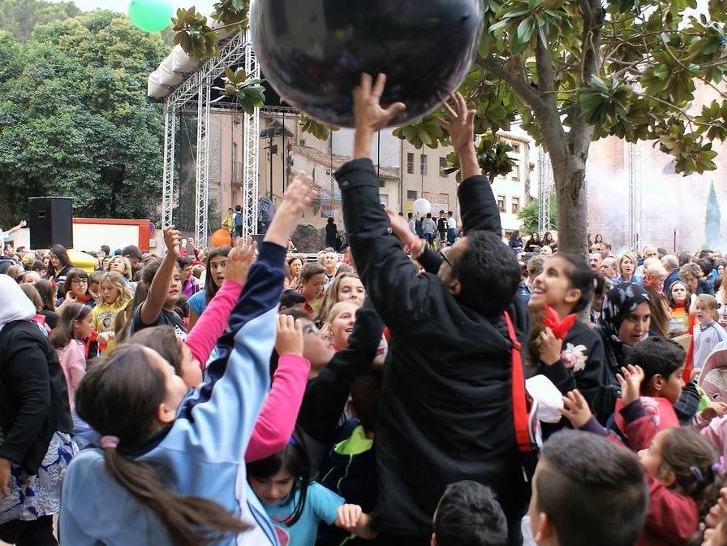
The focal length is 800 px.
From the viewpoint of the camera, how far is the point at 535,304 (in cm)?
336

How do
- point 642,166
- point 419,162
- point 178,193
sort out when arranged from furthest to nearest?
point 642,166 → point 419,162 → point 178,193

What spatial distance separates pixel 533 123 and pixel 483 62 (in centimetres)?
164

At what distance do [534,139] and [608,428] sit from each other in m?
4.02

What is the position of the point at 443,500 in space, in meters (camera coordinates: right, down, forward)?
(0.22, 0.63, 2.26)

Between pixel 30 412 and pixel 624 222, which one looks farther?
pixel 624 222

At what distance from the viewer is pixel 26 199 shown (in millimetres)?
30745

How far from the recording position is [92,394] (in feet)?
5.97

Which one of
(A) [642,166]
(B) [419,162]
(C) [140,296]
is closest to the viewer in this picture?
(C) [140,296]

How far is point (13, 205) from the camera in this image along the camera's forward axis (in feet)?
102

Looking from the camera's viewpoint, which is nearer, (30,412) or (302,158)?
(30,412)

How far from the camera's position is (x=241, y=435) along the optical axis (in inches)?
73.4

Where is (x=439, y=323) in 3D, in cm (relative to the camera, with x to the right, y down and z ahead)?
(22, 15, 233)

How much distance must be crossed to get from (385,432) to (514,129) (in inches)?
2012

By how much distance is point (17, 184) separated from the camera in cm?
3015

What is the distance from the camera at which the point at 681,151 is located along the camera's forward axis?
516cm

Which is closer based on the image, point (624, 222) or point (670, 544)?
point (670, 544)

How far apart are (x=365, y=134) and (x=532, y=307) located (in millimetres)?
1393

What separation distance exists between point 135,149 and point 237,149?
4082 millimetres

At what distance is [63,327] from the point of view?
17.6 ft

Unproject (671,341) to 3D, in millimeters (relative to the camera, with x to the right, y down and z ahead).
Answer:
(1376, 306, 3632)

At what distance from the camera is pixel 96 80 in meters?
31.5

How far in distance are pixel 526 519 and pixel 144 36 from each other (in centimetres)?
3316
